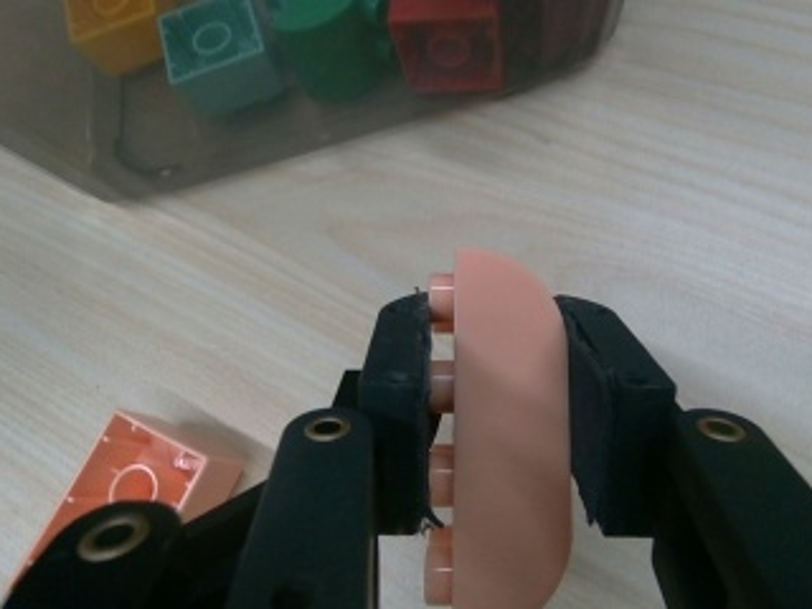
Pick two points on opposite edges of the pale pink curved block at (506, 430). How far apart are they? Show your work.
Actual span ≈ 1.8 cm
Endpoints: (455, 430), (567, 430)
Span in the image = 567 - 455 = 112 px
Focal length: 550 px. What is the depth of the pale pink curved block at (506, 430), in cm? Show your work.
Distance = focal length × actual span / span in the image = 550 × 1.8 / 112 = 8.8 cm
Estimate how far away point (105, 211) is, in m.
0.195
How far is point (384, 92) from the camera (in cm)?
17.4
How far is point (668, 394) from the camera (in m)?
0.073
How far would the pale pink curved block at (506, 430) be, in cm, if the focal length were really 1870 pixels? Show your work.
Distance = focal length × actual span / span in the image = 1870 × 1.8 / 112 = 30.1 cm
